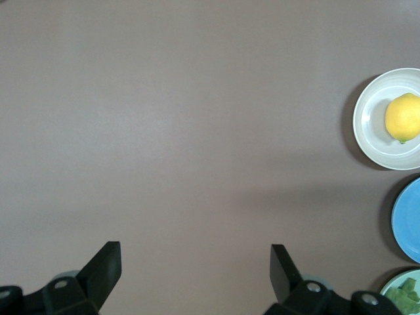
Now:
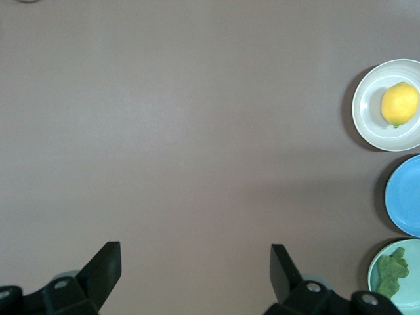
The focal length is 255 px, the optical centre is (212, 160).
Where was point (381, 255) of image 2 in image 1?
[390, 288]
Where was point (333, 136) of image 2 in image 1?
[332, 153]
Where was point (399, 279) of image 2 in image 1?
[411, 314]
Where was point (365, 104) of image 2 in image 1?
[368, 117]
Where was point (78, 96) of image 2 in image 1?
[46, 107]
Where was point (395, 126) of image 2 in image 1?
[401, 142]
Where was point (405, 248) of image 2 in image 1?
[416, 279]
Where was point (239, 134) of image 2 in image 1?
[227, 151]
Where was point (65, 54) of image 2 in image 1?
[33, 60]
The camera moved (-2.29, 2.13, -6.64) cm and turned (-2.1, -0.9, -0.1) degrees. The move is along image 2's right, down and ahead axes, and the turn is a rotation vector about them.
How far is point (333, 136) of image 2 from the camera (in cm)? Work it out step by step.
Same point in image 1: (332, 153)
Lens distortion: small
Without the rotation = (332, 153) rotated by (2.1, 0.9, 0.1) degrees = (337, 144)
Shift in y = 144 - 136 = 8 px, too small to triangulate
Depth by eye ~ 58.5 cm
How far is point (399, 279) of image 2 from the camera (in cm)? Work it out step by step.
Same point in image 1: (411, 314)
Lens distortion: small
Without the rotation = (411, 314) rotated by (2.1, 0.9, 0.1) degrees = (413, 304)
Shift in y = 304 - 279 = 25 px
Pixels from centre = 304 - 160 = 144 px
Depth = (focal length * move down - pixels from centre * move ahead) / shift = (255 * 2.13 - 144 * (-6.64)) / 25 = (543.15 - (-956.16)) / 25 = 1499.31 / 25 = 60.0 cm
